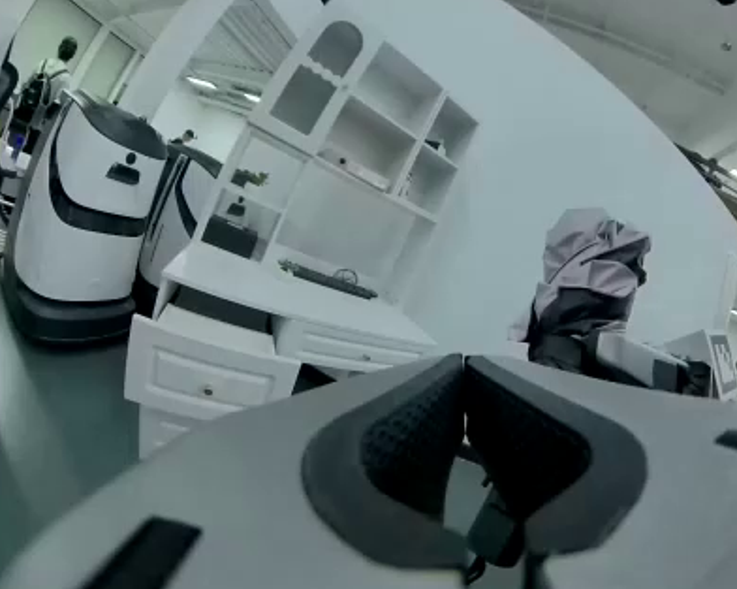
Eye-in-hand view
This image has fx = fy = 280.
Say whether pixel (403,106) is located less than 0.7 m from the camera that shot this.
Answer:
Nope
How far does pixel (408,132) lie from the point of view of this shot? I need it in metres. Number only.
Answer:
1.18
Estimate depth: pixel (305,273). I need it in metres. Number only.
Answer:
1.34
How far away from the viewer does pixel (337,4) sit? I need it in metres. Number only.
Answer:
0.84
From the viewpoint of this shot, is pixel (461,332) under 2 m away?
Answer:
Yep
